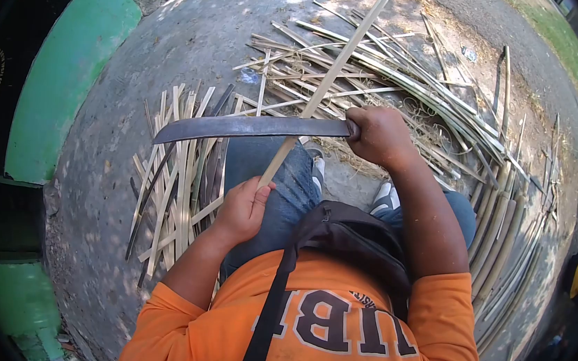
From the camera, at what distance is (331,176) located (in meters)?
0.767

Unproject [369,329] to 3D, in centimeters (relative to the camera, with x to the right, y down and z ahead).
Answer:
(10.2, 19.3, 21.3)

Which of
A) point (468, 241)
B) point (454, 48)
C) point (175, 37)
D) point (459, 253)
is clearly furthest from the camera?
point (175, 37)

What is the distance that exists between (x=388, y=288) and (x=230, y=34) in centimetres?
119.7

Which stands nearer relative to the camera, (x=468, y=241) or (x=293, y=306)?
(x=293, y=306)

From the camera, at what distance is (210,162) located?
78.7 cm

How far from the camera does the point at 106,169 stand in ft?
2.611

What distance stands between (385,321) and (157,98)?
3.783 feet

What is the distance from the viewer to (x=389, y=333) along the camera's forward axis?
0.653ft

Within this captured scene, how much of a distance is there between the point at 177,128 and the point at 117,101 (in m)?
1.123

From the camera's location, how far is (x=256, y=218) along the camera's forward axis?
0.330 m

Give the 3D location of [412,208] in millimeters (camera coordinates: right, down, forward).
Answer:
(183, 42, 279)

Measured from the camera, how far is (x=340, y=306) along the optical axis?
263 mm

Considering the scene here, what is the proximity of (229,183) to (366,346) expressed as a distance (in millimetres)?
341

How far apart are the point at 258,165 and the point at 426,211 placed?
0.284m

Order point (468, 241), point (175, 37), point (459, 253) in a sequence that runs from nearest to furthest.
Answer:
point (459, 253)
point (468, 241)
point (175, 37)

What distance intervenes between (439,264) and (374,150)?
210 millimetres

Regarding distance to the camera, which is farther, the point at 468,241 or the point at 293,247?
the point at 468,241

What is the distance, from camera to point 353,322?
22.8 cm

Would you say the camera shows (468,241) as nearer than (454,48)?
Yes

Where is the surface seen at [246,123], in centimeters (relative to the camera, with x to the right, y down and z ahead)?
(-5.7, -7.6, 27.9)

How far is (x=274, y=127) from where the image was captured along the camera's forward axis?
0.286 m

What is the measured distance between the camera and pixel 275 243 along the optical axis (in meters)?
0.386
